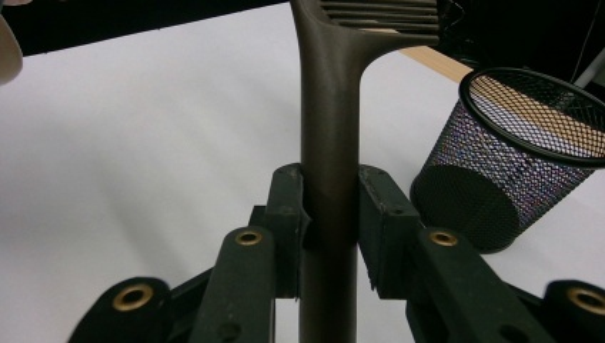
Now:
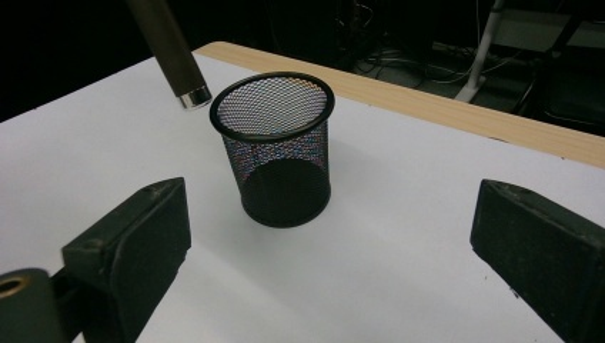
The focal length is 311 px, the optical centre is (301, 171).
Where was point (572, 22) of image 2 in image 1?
out of view
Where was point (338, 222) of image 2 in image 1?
[534, 263]
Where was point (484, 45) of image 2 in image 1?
[583, 80]
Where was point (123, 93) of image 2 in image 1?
[251, 36]
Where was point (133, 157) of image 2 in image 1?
[274, 114]
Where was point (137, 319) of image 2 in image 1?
on the gripper
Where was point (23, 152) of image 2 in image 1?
[151, 74]
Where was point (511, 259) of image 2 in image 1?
on the gripper
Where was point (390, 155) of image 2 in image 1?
[579, 195]
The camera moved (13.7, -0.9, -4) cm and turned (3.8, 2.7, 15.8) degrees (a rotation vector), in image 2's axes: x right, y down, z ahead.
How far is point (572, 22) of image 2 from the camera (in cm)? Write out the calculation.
In image 1: out of view, so can't triangulate
Depth ≈ 65.5 cm
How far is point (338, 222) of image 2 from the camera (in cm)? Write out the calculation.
In image 1: (534, 263)
Lens distortion: small
Corrected for the turn = (534, 263) rotated by (-3.8, -2.7, -15.8) degrees = (534, 218)
Parallax in x = 534 - 338 = 196 px
Pixels from centre = 534 - 301 = 233 px
Depth = (focal length · move right - pixels from centre · move ahead) / parallax = (311 · 13.7 - 233 · (-4)) / 196 = (4260.7 - (-932)) / 196 = 5192.7 / 196 = 26.5 cm
